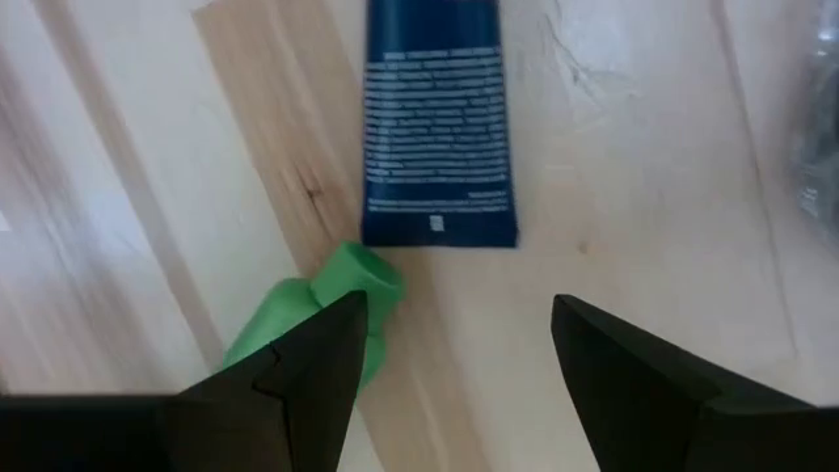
If the arm must approach the navy tube from the side without crossing over the bright green little bottle located at [278, 315] in the image, should it come from the left or right? Answer: Right.
In standard image pixel coordinates, would the check x(the bright green little bottle located at [278, 315]) < x(the navy tube) pass? Answer: Yes.
Suppose the gripper picks items starting from the bottom of the frame and working up. Which of the bright green little bottle located at [278, 315] or the navy tube does it pick first? Answer: The bright green little bottle.
